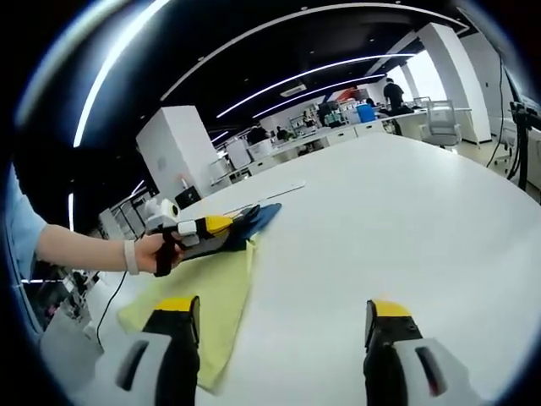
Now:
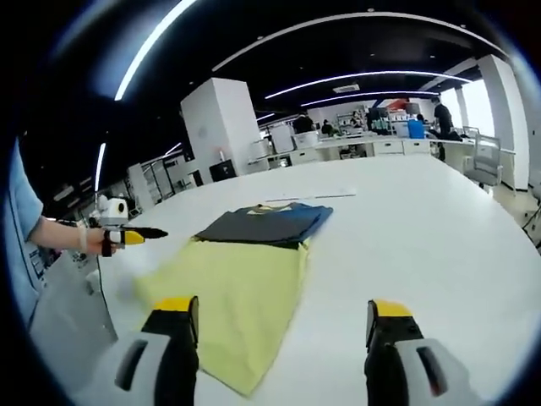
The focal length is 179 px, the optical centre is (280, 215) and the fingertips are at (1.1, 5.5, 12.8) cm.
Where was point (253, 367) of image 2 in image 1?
[212, 361]
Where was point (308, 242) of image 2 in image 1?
[255, 238]
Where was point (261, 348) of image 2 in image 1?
[218, 343]
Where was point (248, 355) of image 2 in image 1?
[208, 352]
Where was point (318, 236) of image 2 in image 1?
[266, 232]
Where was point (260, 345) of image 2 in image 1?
[217, 340]
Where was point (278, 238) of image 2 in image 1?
[230, 242]
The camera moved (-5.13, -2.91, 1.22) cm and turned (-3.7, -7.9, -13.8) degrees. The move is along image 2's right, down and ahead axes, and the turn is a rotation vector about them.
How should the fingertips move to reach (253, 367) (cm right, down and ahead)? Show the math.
Match in image 1: (212, 361)
Lens distortion: too large to triangulate
Estimated depth ≈ 12.3 cm
Right of the camera ≈ -2.5 cm
Down from the camera ≈ 14.3 cm
Offset = (right, down, depth) − fingertips = (-2.5, 14.3, 12.3) − (1.1, 5.5, 12.8) = (-3.6, 8.8, -0.5) cm
Between the fingers? no
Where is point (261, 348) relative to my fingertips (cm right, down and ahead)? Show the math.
Match in image 1: (218, 343)
Lens distortion: too large to triangulate
Estimated depth ≈ 14.1 cm
Right of the camera ≈ -1.8 cm
Down from the camera ≈ 13.2 cm
Offset = (right, down, depth) − fingertips = (-1.8, 13.2, 14.1) − (1.1, 5.5, 12.8) = (-2.9, 7.7, 1.3) cm
Between the fingers? no
